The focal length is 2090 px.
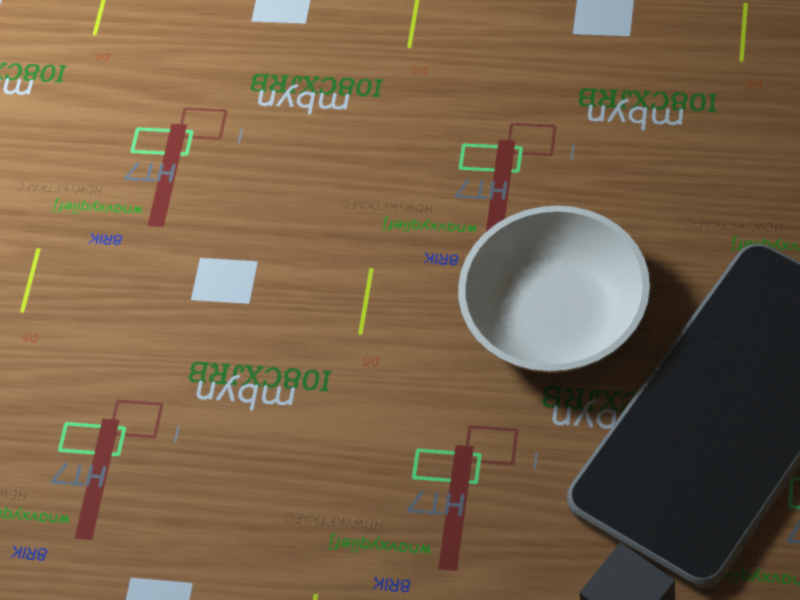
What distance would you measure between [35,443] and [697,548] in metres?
0.290

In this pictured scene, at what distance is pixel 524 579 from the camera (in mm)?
854

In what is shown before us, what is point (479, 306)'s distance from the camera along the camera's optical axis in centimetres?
90.7

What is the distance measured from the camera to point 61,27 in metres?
1.029

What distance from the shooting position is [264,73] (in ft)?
3.280

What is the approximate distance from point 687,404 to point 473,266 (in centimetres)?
11.1

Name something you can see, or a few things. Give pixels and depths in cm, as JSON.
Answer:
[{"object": "bowl", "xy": [554, 288], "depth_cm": 91.7}]

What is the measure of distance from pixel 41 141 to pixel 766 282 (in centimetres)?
34.8

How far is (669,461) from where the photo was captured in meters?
0.864

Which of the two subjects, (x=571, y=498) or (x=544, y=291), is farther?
(x=544, y=291)

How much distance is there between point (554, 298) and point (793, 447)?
125 millimetres

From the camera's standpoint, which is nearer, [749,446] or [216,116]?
[749,446]

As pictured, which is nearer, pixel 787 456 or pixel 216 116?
pixel 787 456

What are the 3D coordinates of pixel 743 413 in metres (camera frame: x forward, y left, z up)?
(0.871, -0.143, -0.047)

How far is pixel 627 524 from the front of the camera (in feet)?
2.795

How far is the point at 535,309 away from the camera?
2.993 ft

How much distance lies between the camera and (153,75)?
100.7cm

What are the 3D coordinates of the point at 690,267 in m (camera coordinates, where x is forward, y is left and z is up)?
(0.918, -0.127, 0.014)
